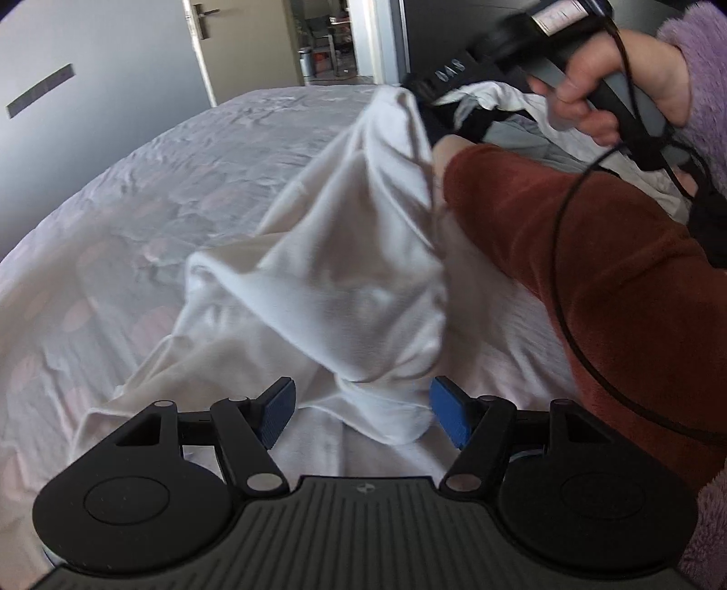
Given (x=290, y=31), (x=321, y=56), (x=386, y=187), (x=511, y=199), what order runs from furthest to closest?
(x=321, y=56)
(x=290, y=31)
(x=511, y=199)
(x=386, y=187)

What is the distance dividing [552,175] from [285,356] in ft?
0.967

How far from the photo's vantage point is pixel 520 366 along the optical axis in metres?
0.266

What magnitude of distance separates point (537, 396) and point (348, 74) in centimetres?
441.0

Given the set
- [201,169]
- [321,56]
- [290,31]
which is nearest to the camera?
[201,169]

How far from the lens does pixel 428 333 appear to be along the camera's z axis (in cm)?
23.0

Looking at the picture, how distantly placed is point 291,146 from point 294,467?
616mm

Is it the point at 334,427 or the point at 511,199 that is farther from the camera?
the point at 511,199

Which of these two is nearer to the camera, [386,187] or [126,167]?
[386,187]

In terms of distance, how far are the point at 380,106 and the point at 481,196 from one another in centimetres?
17.5

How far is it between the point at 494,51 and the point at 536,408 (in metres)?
0.251

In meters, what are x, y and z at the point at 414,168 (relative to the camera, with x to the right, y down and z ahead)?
(0.035, -0.096, 0.222)

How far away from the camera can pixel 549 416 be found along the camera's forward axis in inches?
3.49

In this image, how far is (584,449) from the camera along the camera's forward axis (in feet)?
0.210

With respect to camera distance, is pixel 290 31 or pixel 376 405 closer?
pixel 376 405

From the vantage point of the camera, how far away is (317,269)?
0.666 feet

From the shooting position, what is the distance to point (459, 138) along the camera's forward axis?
0.462 meters

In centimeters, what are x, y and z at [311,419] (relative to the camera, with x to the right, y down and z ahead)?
(-4.1, 8.9, 25.1)

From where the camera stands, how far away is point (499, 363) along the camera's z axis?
0.889 ft

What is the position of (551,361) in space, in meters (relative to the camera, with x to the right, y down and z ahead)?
(0.165, 0.050, 0.264)

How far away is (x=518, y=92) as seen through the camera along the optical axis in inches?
18.71

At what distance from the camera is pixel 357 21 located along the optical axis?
2.429m

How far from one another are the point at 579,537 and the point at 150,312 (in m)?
0.437
